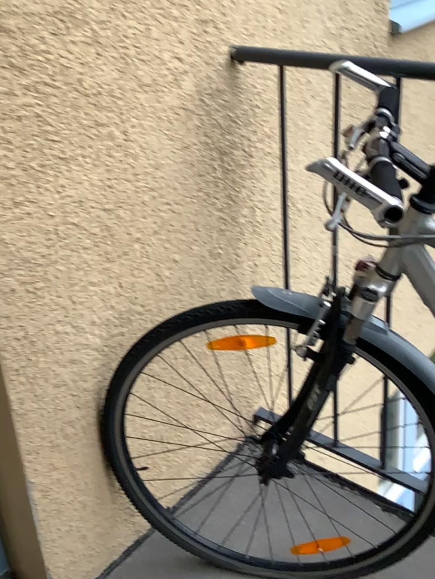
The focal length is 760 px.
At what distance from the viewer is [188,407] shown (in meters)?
1.82

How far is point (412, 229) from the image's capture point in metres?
1.15

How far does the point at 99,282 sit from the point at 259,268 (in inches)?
20.3

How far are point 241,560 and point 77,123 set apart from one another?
39.1 inches

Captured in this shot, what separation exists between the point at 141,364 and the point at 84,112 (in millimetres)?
491

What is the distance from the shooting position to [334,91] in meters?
1.76

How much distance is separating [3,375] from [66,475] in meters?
0.29

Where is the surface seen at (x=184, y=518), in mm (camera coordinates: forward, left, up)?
(1804, 78, -527)

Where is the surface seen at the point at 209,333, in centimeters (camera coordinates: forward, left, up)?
(171, 2, -10)

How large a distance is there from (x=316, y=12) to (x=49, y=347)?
1019 millimetres

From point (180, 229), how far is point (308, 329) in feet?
1.26

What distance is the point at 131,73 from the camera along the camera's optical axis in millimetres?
1382

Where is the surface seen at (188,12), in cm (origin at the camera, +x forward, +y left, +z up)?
(145, 6, 55)

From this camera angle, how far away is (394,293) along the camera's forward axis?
1.81 metres

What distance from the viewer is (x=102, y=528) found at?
1.70 metres

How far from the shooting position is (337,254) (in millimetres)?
1989

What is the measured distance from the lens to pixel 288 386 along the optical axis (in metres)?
2.11

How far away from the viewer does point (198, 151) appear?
159cm
